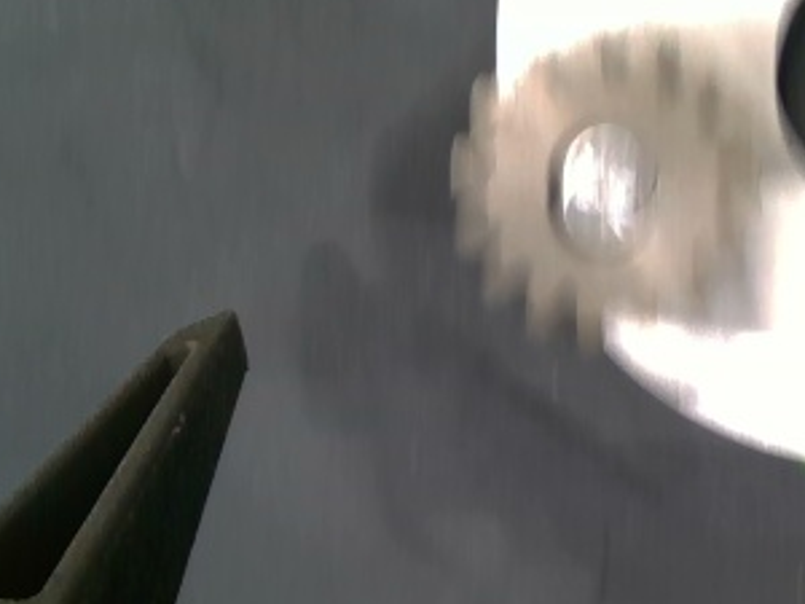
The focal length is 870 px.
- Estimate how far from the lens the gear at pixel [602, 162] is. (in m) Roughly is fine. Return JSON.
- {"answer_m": 0.14}
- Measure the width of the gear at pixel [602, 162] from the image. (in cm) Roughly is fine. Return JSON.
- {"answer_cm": 5}
